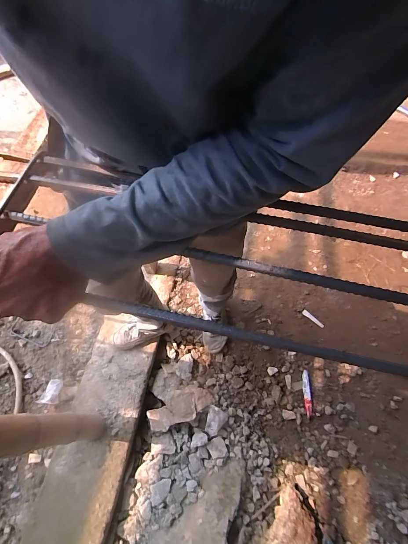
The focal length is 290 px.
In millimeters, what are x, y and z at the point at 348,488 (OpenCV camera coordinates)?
(476, 713, 961)

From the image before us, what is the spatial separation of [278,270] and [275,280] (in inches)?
40.75

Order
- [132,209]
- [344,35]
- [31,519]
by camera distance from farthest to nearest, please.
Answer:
[31,519] → [132,209] → [344,35]

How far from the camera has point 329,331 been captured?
120.3 centimetres

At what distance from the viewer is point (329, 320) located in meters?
1.224

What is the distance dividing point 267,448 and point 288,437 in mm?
86

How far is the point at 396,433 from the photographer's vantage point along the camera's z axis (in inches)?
39.77

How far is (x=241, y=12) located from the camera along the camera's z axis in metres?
0.155

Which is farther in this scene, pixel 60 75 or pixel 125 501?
pixel 125 501

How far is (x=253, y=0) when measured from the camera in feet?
0.492

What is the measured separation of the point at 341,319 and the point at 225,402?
0.589 meters

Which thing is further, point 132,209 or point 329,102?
point 132,209

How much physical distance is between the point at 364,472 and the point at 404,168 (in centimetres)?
146.5

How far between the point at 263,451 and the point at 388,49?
1.168m

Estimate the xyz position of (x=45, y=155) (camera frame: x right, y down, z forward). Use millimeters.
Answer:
(-226, -165, 414)

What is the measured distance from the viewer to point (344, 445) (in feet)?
3.324

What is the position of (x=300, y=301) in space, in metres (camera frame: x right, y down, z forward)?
(0.423, 0.131, 1.284)

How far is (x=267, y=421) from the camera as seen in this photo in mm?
1084

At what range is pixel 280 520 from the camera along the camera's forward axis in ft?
2.996

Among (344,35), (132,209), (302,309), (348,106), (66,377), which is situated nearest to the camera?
(344,35)

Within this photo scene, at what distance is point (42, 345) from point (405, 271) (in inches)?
61.97

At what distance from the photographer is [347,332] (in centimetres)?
119.4

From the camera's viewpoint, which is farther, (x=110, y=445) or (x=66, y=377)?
(x=66, y=377)
